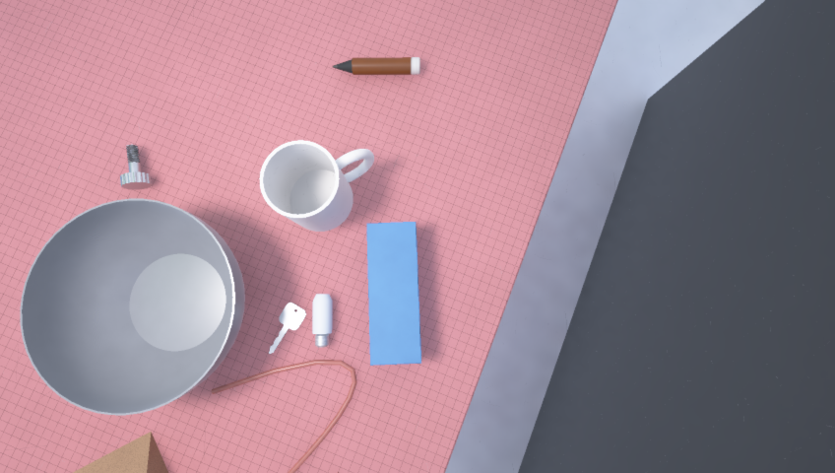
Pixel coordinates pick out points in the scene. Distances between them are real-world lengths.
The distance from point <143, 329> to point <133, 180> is 15.8 centimeters.
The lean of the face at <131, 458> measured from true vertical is 48 deg.
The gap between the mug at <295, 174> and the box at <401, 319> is 2.9 centimeters.
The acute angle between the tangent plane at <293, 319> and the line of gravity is 90 deg.
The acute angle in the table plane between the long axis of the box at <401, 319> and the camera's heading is 3 deg.
